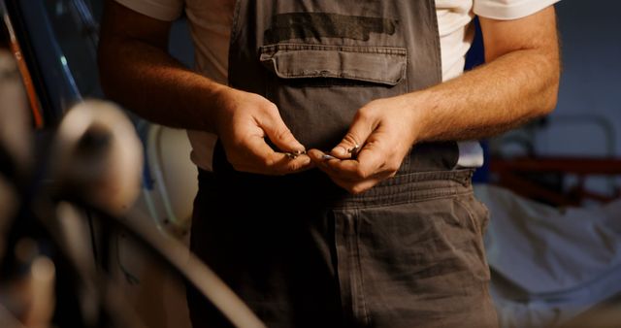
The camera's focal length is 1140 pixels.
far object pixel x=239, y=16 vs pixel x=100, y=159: pixel x=239, y=16
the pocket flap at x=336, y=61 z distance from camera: 1.4 meters
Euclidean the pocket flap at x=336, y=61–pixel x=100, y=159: 0.5 meters
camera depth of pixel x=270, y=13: 1.4 meters
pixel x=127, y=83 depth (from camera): 1.5 meters
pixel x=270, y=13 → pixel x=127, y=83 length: 0.2 meters
